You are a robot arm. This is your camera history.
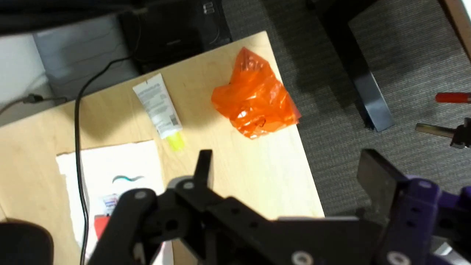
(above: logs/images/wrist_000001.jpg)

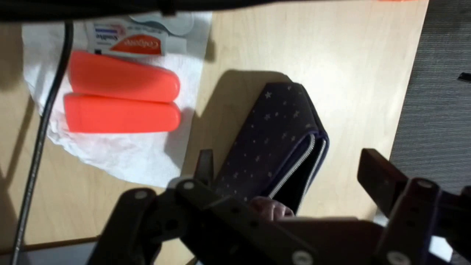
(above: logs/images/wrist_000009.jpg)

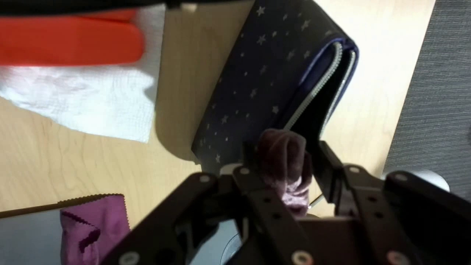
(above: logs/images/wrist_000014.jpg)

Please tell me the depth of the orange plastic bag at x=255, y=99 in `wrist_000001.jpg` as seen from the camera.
It's 40.5 cm away.
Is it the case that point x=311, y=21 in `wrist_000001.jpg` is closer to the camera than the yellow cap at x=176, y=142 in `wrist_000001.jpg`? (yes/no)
no
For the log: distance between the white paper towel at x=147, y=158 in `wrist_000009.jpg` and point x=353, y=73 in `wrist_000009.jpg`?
About 27.0 cm.
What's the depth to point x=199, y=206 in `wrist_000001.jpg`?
About 10.0 cm from the camera.
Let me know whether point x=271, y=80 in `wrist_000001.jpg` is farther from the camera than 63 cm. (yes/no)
no
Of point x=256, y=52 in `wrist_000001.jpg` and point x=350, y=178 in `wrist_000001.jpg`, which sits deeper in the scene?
It's point x=350, y=178 in `wrist_000001.jpg`.
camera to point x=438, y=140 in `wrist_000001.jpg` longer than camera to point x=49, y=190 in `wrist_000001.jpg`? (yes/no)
yes
